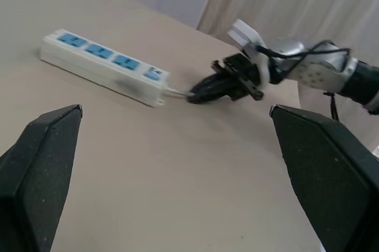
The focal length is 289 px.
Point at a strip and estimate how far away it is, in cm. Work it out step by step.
Pixel: (103, 59)
Edge pixels: (42, 40), (163, 91)
Apparent size = √((163 − 42)² + (91 − 40)²) = 131 px
Real size ≈ 17.9 cm
Distance = focal length × real size ÷ apparent size = 289 × 17.9 ÷ 131 = 39.5 cm
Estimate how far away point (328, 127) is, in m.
0.08
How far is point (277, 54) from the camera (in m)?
0.39
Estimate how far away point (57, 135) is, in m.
0.08
